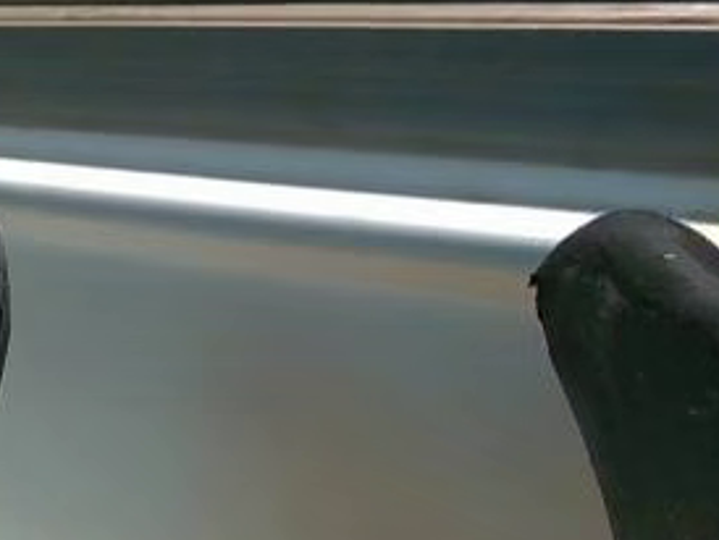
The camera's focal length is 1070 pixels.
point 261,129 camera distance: 21.8 centimeters.
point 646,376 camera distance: 8.8 centimeters.
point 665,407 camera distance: 8.5 centimeters.
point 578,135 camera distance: 19.4 centimeters.
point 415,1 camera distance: 21.1 centimeters.
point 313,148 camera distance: 21.4 centimeters.
